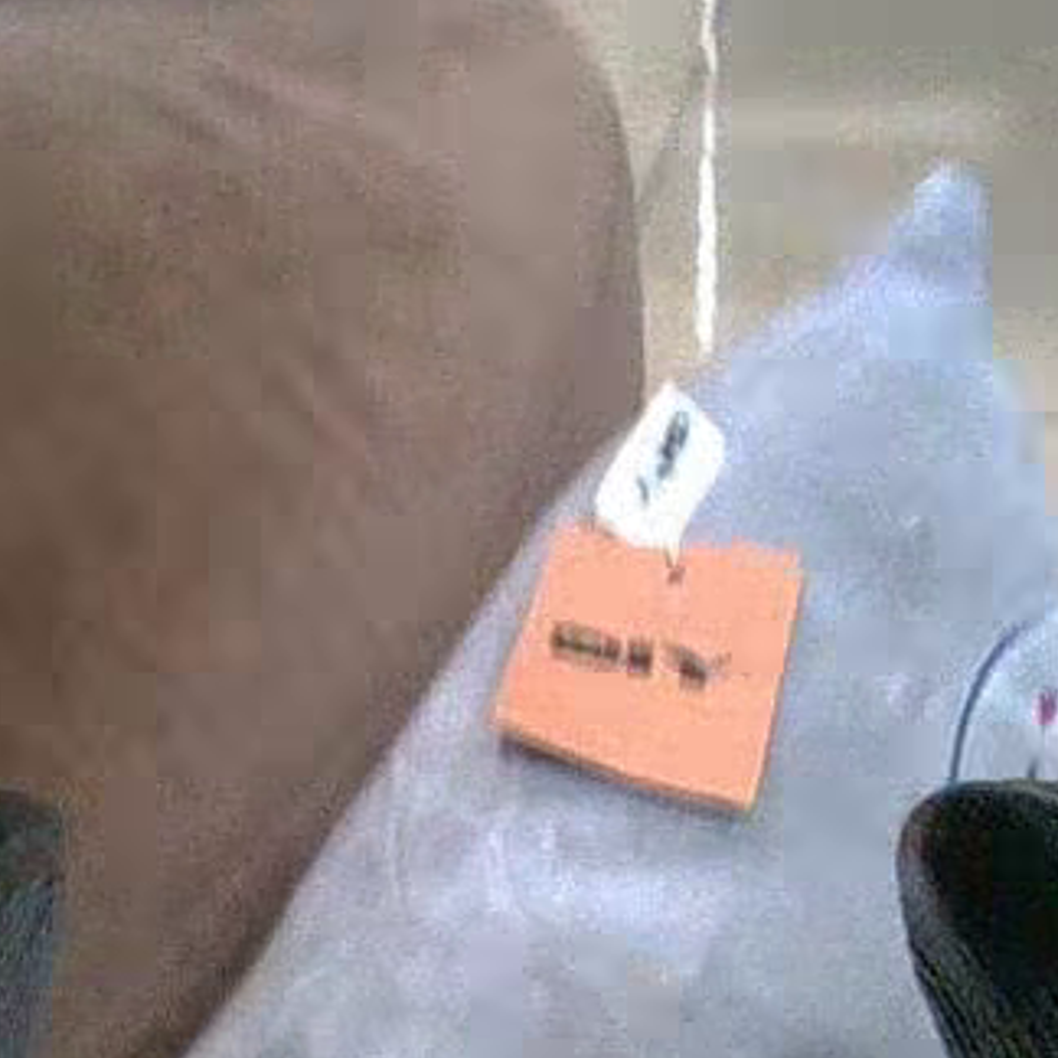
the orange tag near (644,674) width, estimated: 4.0 cm
